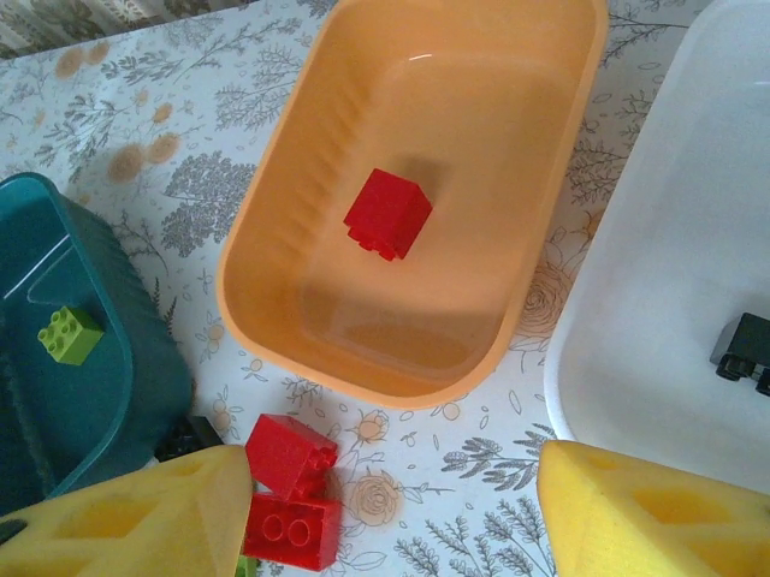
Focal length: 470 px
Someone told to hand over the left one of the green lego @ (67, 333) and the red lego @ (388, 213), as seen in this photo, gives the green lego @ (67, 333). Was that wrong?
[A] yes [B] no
B
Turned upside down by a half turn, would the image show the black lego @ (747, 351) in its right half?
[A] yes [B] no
B
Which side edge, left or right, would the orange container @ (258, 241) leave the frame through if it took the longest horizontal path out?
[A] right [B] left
A
